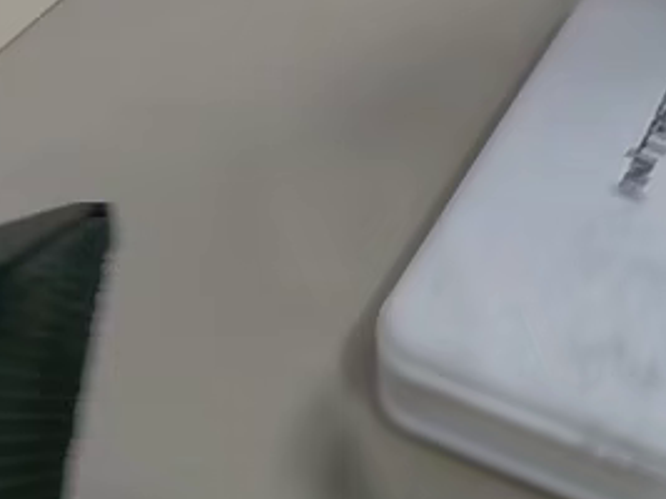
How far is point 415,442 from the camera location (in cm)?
24.3

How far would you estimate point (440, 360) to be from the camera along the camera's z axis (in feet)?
0.750

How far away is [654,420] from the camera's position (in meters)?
0.210

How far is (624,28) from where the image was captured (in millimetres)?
311

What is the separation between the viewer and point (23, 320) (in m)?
0.078

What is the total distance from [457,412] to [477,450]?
0.011m

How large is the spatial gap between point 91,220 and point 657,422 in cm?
15.0

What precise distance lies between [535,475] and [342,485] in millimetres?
45

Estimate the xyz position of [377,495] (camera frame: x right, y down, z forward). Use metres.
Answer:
(0.010, 0.057, 0.232)

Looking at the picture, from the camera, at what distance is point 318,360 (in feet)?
0.854

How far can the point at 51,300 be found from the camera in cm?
8.5

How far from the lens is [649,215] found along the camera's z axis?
0.256 meters

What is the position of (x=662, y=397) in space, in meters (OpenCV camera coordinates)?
(0.071, 0.032, 0.213)

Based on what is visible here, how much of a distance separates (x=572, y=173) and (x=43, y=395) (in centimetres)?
20.9

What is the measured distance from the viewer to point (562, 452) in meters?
0.221

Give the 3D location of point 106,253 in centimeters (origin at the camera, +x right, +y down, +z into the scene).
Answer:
(-2.4, 0.0, 10.4)
